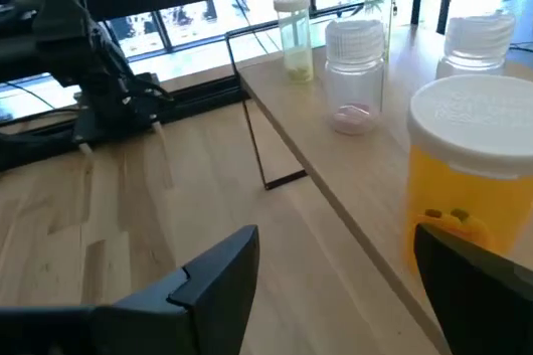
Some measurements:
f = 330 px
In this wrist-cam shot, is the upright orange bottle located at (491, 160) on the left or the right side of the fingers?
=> My answer: right.
